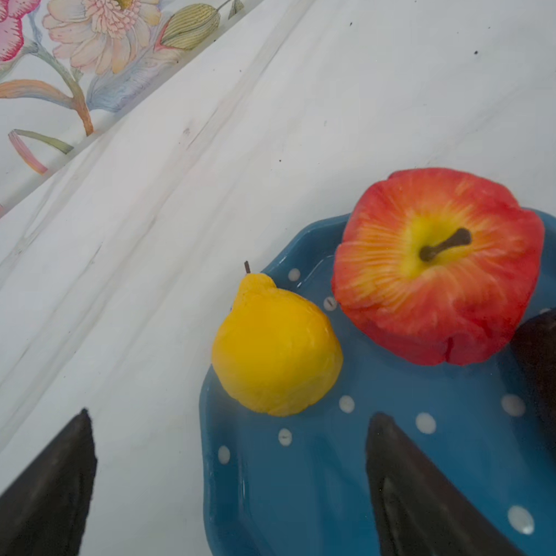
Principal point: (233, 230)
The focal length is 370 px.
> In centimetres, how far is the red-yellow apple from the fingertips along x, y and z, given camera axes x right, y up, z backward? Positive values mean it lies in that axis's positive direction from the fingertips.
(6.6, 4.5, -2.0)
